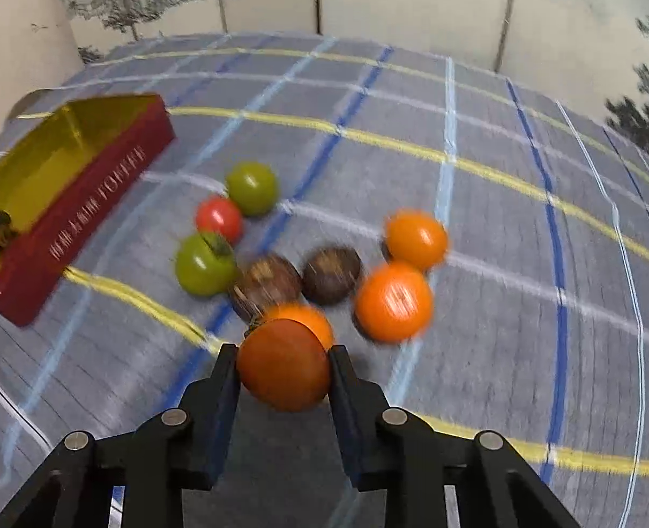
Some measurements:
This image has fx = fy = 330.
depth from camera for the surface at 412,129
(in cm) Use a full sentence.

The estimated depth of the surface at 412,129 from the camera is 30.0 centimeters.

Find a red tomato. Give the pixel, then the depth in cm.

220,219, 19.0 centimeters

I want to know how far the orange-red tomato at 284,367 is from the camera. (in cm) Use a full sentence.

The distance from the camera to the orange-red tomato at 284,367 is 9.6 centimeters.

